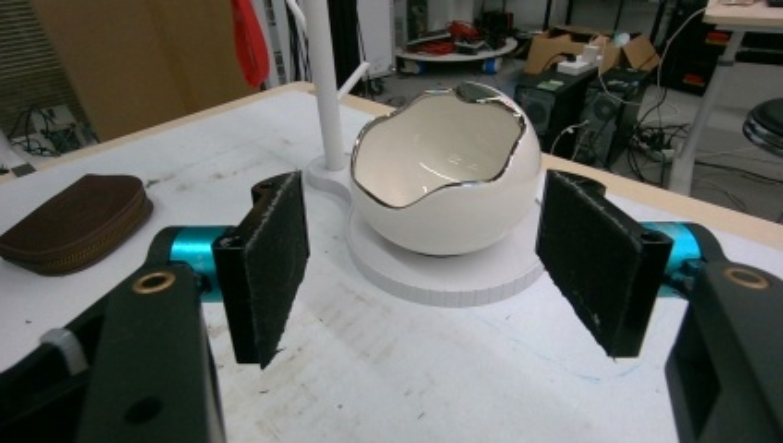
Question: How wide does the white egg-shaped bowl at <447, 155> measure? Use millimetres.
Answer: 122 millimetres.

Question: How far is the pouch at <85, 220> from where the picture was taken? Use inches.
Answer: 13.1 inches.

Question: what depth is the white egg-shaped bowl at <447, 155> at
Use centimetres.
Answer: 32.6 centimetres.

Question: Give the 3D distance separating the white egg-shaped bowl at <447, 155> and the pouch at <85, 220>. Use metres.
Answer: 0.306 metres.

